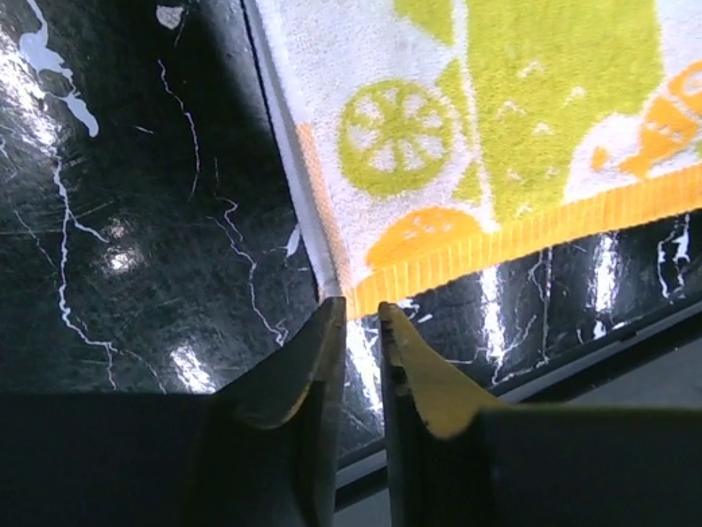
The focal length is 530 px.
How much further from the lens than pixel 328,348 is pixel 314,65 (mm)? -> 30 mm
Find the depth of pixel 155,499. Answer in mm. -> 32 mm
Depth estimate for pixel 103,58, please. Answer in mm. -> 126 mm
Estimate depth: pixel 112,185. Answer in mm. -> 144 mm
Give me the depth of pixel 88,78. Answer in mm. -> 128 mm
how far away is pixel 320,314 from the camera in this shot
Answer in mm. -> 130 mm
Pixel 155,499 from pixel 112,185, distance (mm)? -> 129 mm
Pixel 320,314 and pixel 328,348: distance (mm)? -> 24 mm
